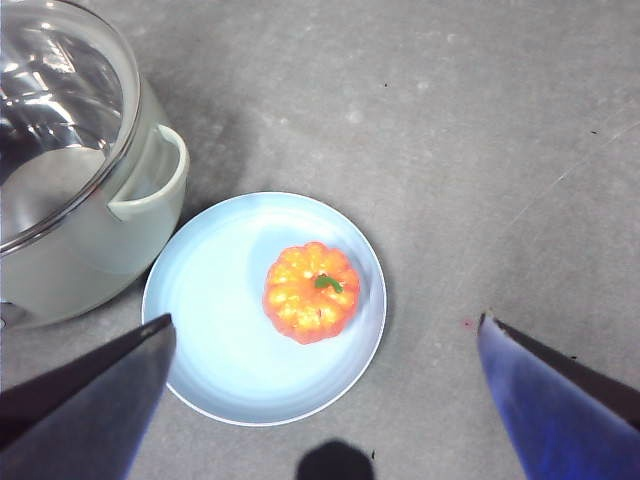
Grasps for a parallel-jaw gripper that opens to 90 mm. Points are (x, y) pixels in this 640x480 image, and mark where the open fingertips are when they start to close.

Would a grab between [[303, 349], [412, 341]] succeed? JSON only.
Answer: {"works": false, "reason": "slips"}

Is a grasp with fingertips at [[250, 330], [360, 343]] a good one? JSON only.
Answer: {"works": false, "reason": "slips"}

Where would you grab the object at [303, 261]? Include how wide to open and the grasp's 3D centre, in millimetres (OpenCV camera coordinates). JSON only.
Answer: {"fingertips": [[256, 298], [364, 292]], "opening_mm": 90, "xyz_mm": [-14, 47, 374]}

